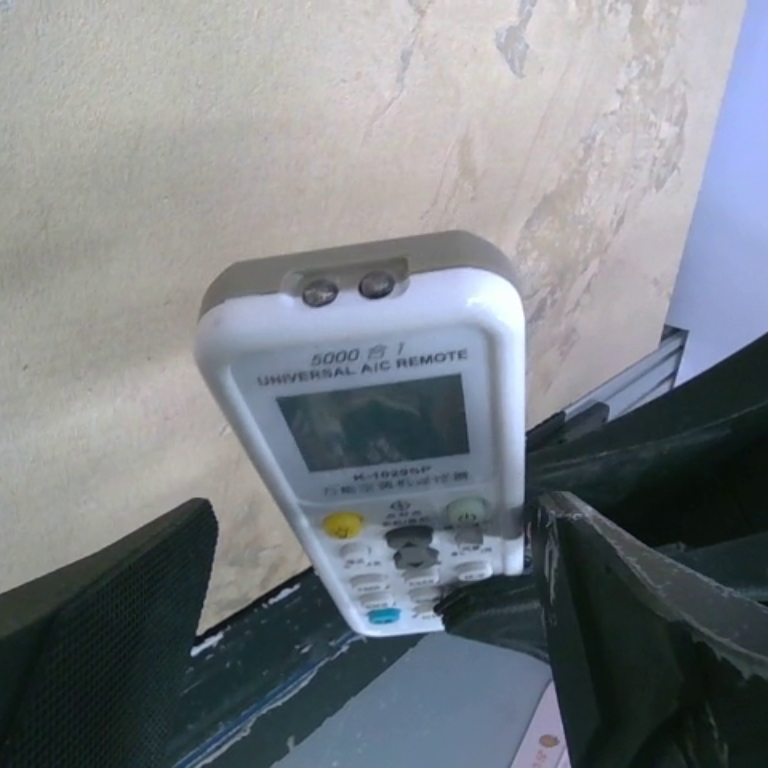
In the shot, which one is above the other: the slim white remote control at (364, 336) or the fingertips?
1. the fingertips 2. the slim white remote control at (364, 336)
2. the slim white remote control at (364, 336)
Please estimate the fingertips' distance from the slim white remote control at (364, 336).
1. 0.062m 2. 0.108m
1. 0.062m
